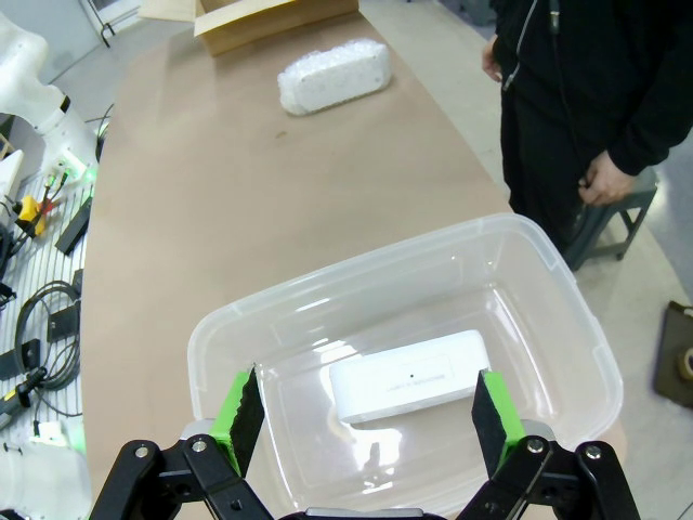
Question: How far from the camera would you say the spot at pixel (380,330) is?
Answer: Roughly 0.402 m from the viewpoint.

Question: Between the spot at pixel (436,376) and the spot at pixel (380,330), what's the distance?
Answer: roughly 0.109 m

Question: need distance the spot at pixel (589,69) to the spot at pixel (676,319)
Answer: I'd say 1.284 m.

Question: Assess if the spot at pixel (292,181) is at a larger distance from the camera than the spot at pixel (436,376).
Answer: yes

Question: At what distance from the camera does the spot at pixel (676,319) appear?
Answer: Looks like 1.155 m.

Question: the spot at pixel (108,436) vs the spot at pixel (564,242), which is further away
Answer: It's the spot at pixel (564,242).

